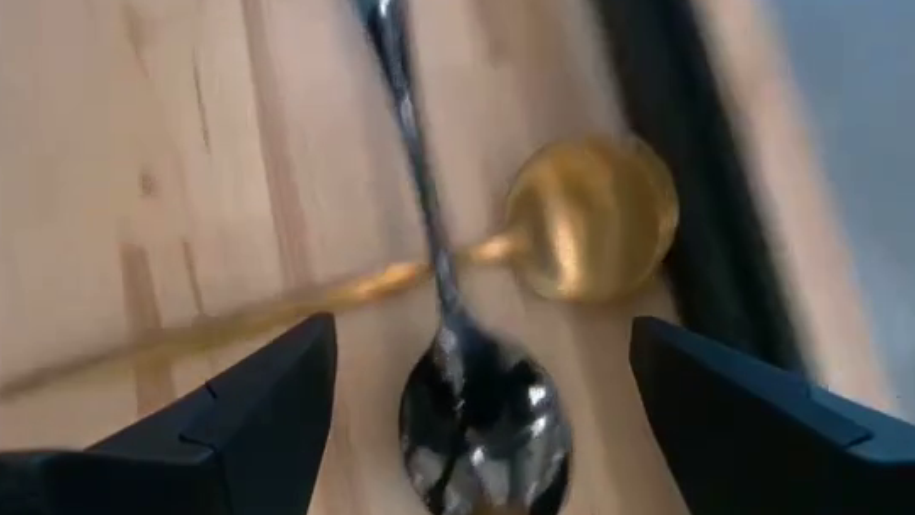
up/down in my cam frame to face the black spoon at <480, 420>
Down.
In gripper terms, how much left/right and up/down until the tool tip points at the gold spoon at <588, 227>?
Right 2.2 centimeters, up 1.5 centimeters.
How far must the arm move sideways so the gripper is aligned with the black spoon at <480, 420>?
Left 0.3 centimeters.
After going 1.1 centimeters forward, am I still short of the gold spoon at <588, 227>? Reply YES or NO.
YES.
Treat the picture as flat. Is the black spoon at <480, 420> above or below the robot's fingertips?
Below.
